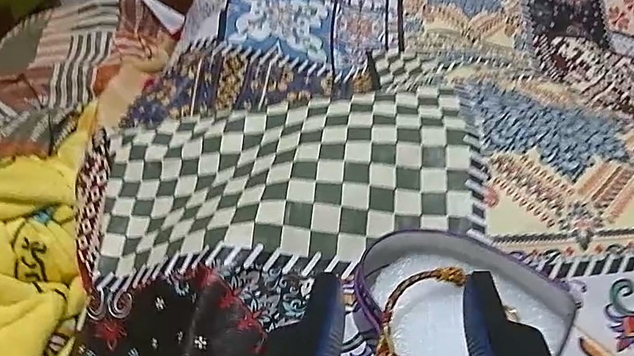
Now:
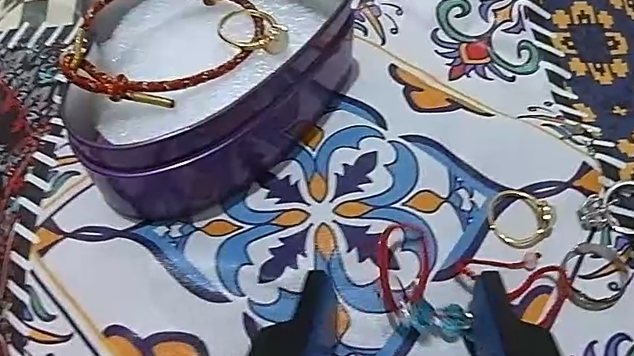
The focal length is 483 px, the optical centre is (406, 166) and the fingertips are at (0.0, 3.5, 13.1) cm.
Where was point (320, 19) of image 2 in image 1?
[554, 322]
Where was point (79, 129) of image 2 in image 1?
out of view
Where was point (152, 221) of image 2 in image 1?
out of view
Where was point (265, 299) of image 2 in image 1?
out of view
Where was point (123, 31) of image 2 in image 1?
[393, 307]
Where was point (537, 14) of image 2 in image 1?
out of view
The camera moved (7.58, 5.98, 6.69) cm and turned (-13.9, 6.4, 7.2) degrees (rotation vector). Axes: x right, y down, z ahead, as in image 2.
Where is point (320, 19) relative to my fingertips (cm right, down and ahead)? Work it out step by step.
Match in image 1: (554, 322)
Lens distortion: too large to triangulate
Depth ≈ 15.1 cm
Right of the camera ≈ -2.8 cm
Down from the camera ≈ -4.8 cm
Offset = (right, down, depth) - fingertips = (-2.8, -4.8, 15.1) - (0.0, 3.5, 13.1) = (-2.8, -8.3, 2.0) cm
Would closing now pinch that exact spot? no
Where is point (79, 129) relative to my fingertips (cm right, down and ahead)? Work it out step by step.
Match in image 1: out of view, so can't triangulate
Depth ≈ 11.2 cm
Right of the camera ≈ -9.1 cm
Down from the camera ≈ -1.0 cm
Offset = (right, down, depth) - fingertips = (-9.1, -1.0, 11.2) - (0.0, 3.5, 13.1) = (-9.1, -4.5, -1.9) cm
Would closing now pinch that exact spot? no
